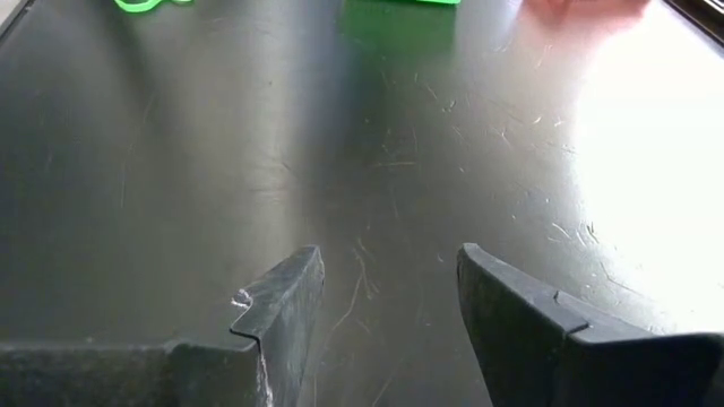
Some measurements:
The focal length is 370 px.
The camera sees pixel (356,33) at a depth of 36.4 centimetres.
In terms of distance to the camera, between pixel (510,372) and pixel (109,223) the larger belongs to pixel (109,223).
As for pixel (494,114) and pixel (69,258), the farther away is pixel (494,114).
